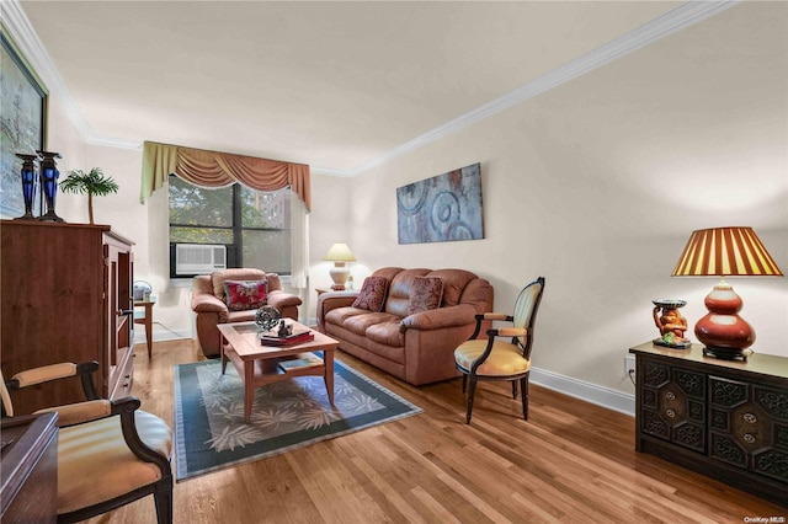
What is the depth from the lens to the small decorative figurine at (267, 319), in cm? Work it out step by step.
Edges: (254, 318), (280, 318)
True size across the line of sight ~ 21.1 cm
Size in pixels = 280 - 254 = 26 px
Focal length ~ 360 px
Depth = focal length * true size / size in pixels = 360 * 21.1 / 26 = 292.2 cm
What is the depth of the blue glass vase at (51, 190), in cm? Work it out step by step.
Edges: (48, 151), (51, 221)
True size across the line of sight ~ 38.1 cm
Size in pixels = sqrt((51 - 48)**2 + (221 - 151)**2) = 70 px
Depth = focal length * true size / size in pixels = 360 * 38.1 / 70 = 195.9 cm
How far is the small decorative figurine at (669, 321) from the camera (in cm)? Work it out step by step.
Edges: (670, 299), (671, 348)
True size across the line of sight ~ 28.1 cm
Size in pixels = sqrt((671 - 670)**2 + (348 - 299)**2) = 49 px
Depth = focal length * true size / size in pixels = 360 * 28.1 / 49 = 206.4 cm
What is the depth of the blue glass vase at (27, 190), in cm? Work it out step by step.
Edges: (26, 153), (26, 219)
True size across the line of sight ~ 34.1 cm
Size in pixels = 219 - 153 = 66 px
Depth = focal length * true size / size in pixels = 360 * 34.1 / 66 = 186.0 cm
